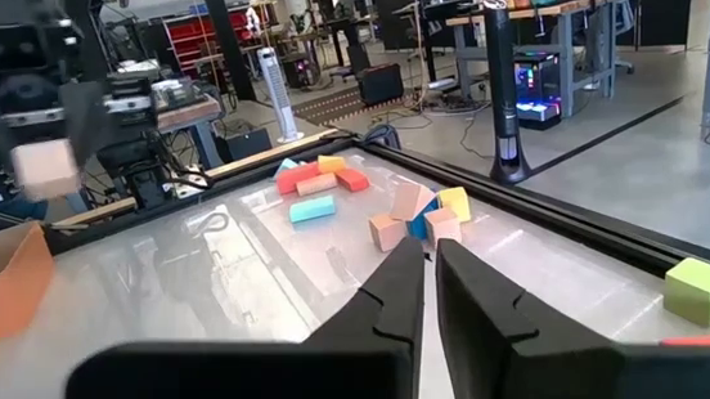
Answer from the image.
Question: When a scanner sweeps this picture from top to bottom, does it reach the green block located at (697, 282) earlier than the yellow block located at (452, 196)?
Answer: No

Question: If the robot's rightward approach in the camera view was meant to end in line with the yellow block located at (452, 196), which error did it make, stopped short or overshot?
Answer: Stopped short

Question: To line the green block located at (697, 282) up vertically with the yellow block located at (452, 196) in the picture, must the green block located at (697, 282) slide to the left?
Answer: Yes

Question: In OpenGL-style texture coordinates with v = 0 at the bottom of the image, which has the greater v, the green block located at (697, 282) or the yellow block located at (452, 196)?
Answer: The yellow block

Question: If the two objects were slid sideways until they lined up along the camera's line of sight, which would block the other from view, the yellow block located at (452, 196) or the green block located at (697, 282)?
Answer: The green block

Question: Which side should I shove the green block located at (697, 282) from, right or left, so it slides out of the frame across the more distant side edge?
Answer: Right

